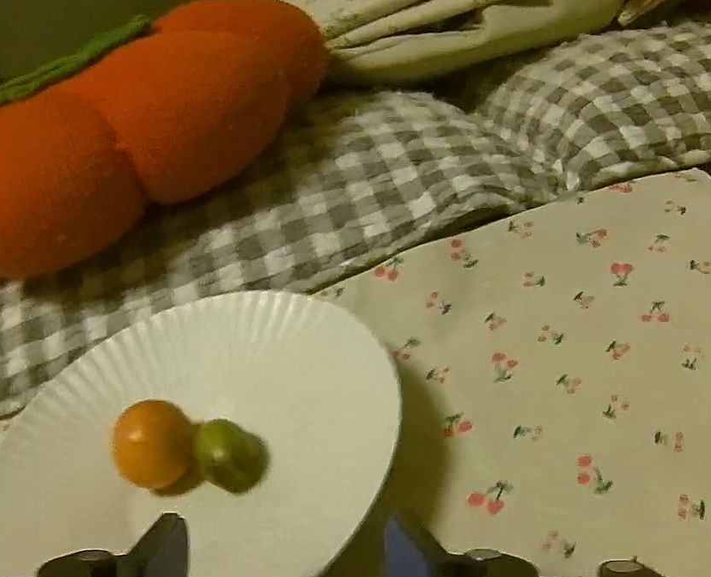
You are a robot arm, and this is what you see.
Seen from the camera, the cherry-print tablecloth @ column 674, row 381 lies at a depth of 256 mm.
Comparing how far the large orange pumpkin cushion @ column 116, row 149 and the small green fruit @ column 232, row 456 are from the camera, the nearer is the small green fruit.
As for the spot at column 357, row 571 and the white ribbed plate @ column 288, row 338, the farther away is the white ribbed plate @ column 288, row 338.
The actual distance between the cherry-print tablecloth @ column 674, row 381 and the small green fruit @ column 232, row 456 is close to 198 mm.
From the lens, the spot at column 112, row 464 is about 296 mm away.
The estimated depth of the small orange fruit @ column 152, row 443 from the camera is 269 mm.
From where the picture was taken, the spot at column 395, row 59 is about 520 mm away.
